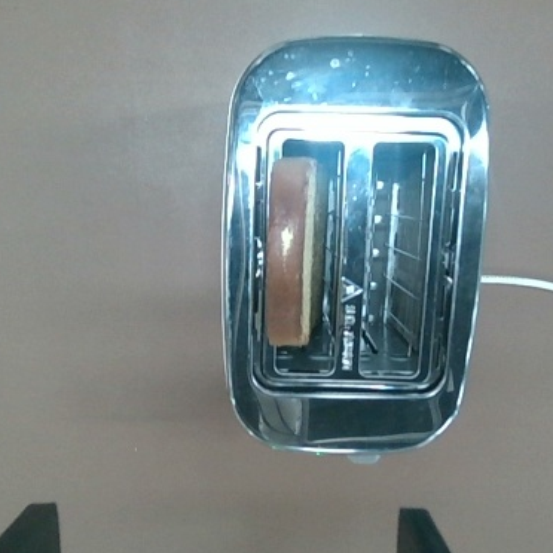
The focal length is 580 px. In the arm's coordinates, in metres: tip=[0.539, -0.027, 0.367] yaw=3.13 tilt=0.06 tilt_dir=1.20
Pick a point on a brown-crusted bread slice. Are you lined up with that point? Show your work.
Brown-crusted bread slice: pixel (296, 183)
Going straight down, the gripper lands at: (258, 357)
Error right in the image ≈ 0.023 m
Error up in the image ≈ 0.100 m
Image right, in the arm's axes = (cos(yaw), sin(yaw)) = (cos(3.13), sin(3.13)) = (-1.000, 0.012)
Image up, in the arm's axes = (-sin(yaw), cos(yaw)) = (-0.012, -1.000)
Move = error right · image right + error up · image up = 0.023 · (-1.000, 0.012) + 0.100 · (-0.012, -1.000) = (-0.024, -0.100) m
Target = tip + move = (0.539, -0.027) + (-0.024, -0.100) = (0.515, -0.127) m
Distance to move = √((-0.024)² + (-0.100)²) = 0.103 m
Lined up (within 0.02 m)? 0.103 ≥ 0.02, so no
